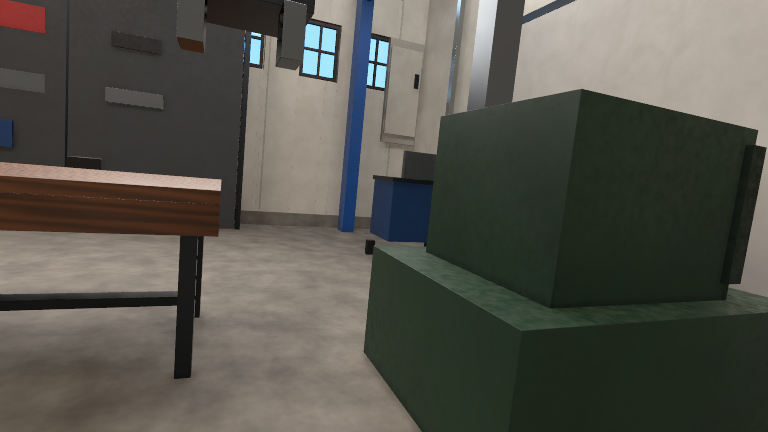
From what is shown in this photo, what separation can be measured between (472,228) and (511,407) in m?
0.81

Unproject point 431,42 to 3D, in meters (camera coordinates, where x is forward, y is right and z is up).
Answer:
(7.047, 0.839, 3.065)

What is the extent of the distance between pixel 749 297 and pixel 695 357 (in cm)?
68.4

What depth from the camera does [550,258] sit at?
1361mm

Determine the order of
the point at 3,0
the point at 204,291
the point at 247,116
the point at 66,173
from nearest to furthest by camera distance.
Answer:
the point at 66,173 → the point at 204,291 → the point at 3,0 → the point at 247,116

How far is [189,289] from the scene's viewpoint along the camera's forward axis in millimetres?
1791

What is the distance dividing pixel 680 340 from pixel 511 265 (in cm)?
61.6

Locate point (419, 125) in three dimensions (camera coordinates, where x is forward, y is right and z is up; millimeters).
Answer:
(7315, 651, 1660)

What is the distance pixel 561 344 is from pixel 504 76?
1449 mm

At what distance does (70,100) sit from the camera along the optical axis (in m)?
4.98

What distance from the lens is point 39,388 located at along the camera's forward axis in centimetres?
165.3

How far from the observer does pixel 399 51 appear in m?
6.98

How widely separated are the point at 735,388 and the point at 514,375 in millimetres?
1127

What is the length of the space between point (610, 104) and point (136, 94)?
18.664ft

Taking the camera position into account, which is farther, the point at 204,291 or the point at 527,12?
the point at 527,12

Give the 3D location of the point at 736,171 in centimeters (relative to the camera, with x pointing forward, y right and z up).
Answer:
(163.8, 144.8, 18.3)

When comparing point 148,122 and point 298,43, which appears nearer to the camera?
point 298,43

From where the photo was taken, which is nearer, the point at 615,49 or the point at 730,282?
the point at 730,282

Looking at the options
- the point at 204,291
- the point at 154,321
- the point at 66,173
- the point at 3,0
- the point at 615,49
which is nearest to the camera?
the point at 66,173

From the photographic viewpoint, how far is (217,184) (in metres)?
2.10

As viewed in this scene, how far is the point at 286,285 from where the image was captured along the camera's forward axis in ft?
11.16

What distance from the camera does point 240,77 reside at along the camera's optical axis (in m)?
5.67

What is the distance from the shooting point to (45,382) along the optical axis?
5.573ft
